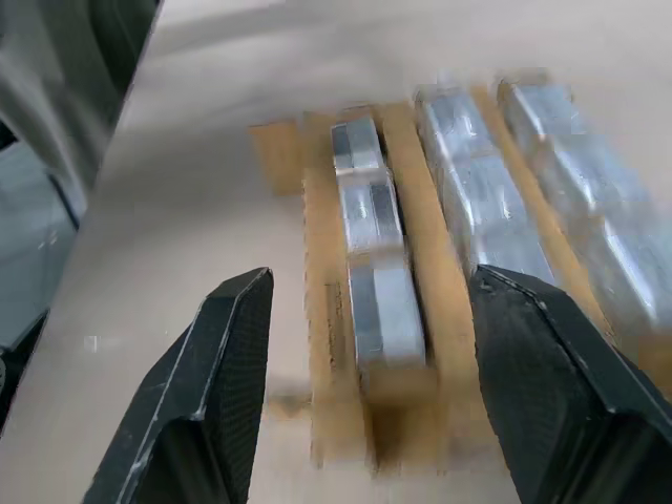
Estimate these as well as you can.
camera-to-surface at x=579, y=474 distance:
6.2 centimeters
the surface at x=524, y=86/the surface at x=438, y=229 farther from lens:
the surface at x=524, y=86
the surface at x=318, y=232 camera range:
18.0 centimeters
